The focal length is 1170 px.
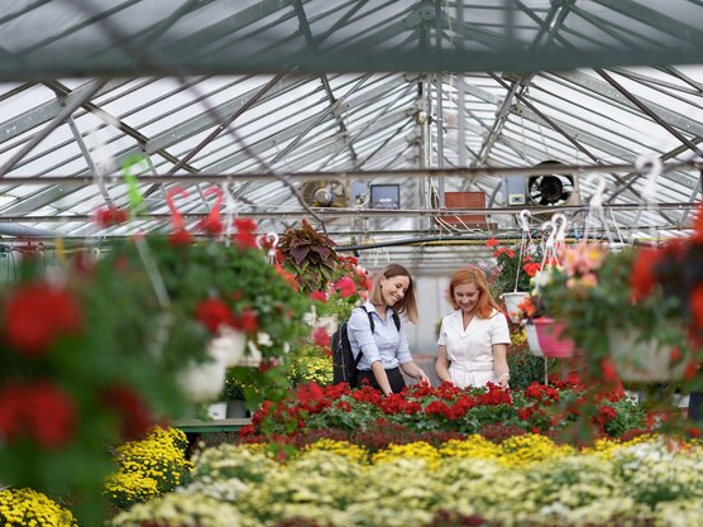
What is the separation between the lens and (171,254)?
109 inches

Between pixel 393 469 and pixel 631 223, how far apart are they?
45.0 ft

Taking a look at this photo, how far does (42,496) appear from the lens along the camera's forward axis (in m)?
6.24

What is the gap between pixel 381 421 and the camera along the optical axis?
17.0ft

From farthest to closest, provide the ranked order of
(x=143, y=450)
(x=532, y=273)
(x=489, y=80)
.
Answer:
(x=489, y=80) > (x=143, y=450) > (x=532, y=273)

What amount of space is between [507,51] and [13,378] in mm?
1981

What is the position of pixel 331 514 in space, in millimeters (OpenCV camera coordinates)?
(-54, 698, 3248)

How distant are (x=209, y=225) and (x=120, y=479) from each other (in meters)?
4.18

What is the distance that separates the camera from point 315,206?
1167 cm

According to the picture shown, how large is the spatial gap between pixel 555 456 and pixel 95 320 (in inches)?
91.7

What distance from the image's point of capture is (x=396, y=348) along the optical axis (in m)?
6.79

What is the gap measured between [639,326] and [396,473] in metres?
1.15

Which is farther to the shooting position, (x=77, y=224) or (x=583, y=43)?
(x=77, y=224)

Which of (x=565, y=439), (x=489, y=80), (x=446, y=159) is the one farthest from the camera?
(x=446, y=159)

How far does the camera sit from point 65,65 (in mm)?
3383

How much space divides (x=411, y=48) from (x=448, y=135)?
12.3 meters

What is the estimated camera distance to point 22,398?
6.41 feet

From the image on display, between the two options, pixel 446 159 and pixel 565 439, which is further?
pixel 446 159

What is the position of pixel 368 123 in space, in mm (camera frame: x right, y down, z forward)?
(206, -1692, 14108)

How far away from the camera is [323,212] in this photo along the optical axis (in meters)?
10.2

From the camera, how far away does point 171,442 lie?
25.8 ft

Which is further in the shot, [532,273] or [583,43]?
[532,273]

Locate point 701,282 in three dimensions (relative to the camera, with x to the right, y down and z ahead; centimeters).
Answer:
(78, 4, 262)
